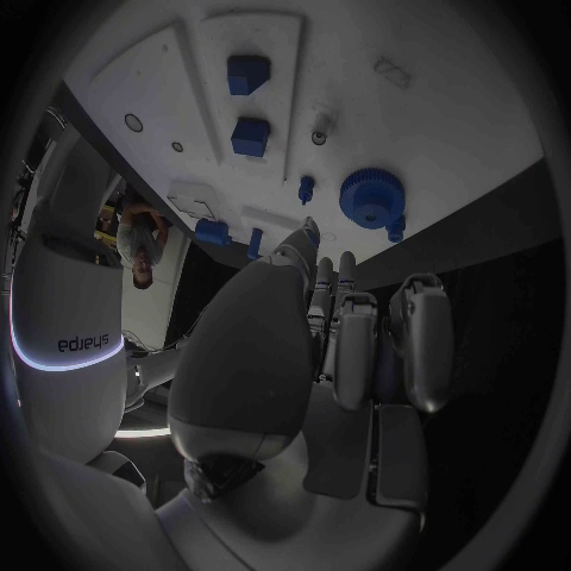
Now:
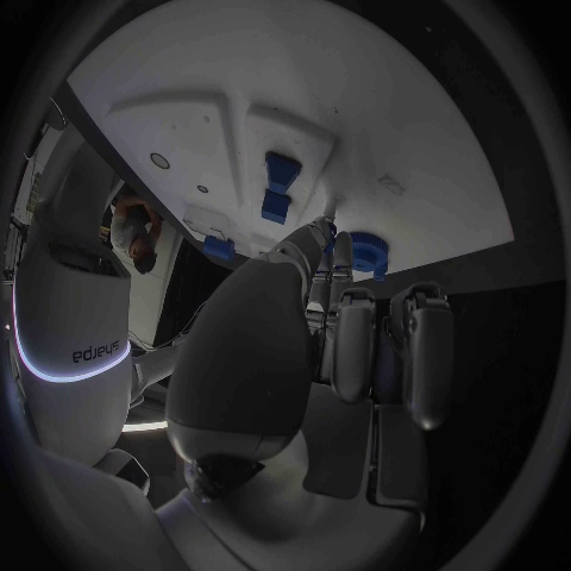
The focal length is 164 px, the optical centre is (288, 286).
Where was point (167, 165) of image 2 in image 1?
[140, 127]
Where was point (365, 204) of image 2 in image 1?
[365, 114]
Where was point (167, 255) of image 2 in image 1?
[175, 260]
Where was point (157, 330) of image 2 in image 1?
[167, 335]
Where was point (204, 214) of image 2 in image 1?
[188, 187]
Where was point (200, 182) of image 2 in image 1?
[173, 138]
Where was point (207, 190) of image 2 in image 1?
[182, 148]
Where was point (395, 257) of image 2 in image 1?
[413, 207]
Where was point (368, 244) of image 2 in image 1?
[379, 181]
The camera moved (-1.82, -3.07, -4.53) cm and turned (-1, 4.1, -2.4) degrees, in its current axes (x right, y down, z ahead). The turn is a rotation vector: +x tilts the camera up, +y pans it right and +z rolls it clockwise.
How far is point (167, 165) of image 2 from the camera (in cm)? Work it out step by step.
Match in image 1: (140, 127)
Lens distortion: too large to triangulate
Depth by eye ≈ 11.8 cm
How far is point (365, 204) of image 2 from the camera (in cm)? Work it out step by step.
Match in image 1: (365, 114)
Lens distortion: too large to triangulate
Depth by eye ≈ 12.1 cm
